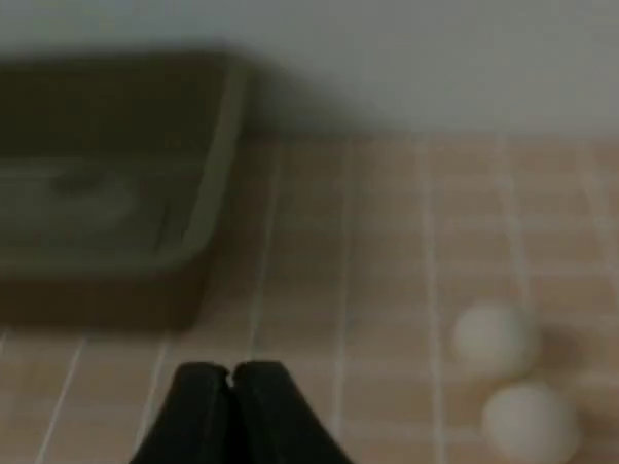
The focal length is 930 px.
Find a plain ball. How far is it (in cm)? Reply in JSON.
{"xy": [531, 418], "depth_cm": 41.4}
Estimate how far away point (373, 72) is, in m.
0.61
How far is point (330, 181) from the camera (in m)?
0.60
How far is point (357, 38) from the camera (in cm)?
59.3
